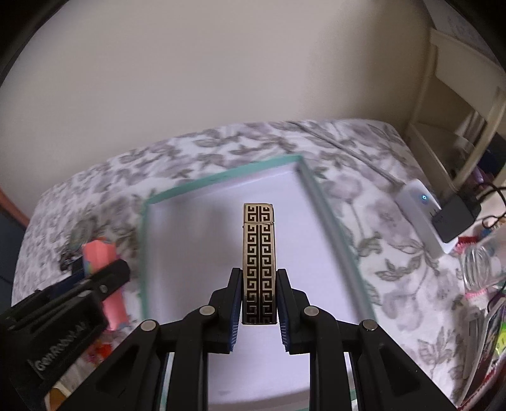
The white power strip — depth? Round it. 8 in.
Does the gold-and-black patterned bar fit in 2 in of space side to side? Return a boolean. True
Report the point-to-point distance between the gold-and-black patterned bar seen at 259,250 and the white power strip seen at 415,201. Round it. 9 in.
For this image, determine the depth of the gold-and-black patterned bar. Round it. 5 in.
